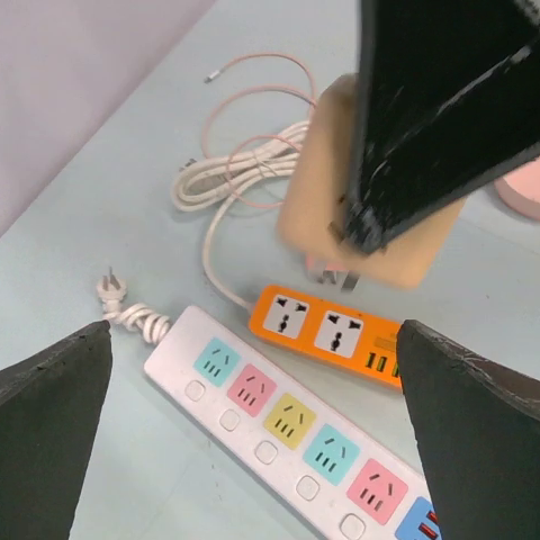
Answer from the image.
(1) A time-of-flight sensor at the camera times light round trips. Which gives the shorter round trip: the orange multi-socket adapter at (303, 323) or the beige cube plug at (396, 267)?
A) the beige cube plug
B) the orange multi-socket adapter
Solution: A)
(2) Looking at this photo, which side of the orange multi-socket adapter holds the beige cube plug, right or left?
A) left
B) right
Solution: B)
(3) Does a tool sliding straight from the orange multi-socket adapter to the beige cube plug move toward the image's left edge?
A) yes
B) no
Solution: B)
(4) With focus locked on the beige cube plug, does the orange multi-socket adapter sit in front of the focus or behind the focus?
A) in front of the focus
B) behind the focus
Solution: B)
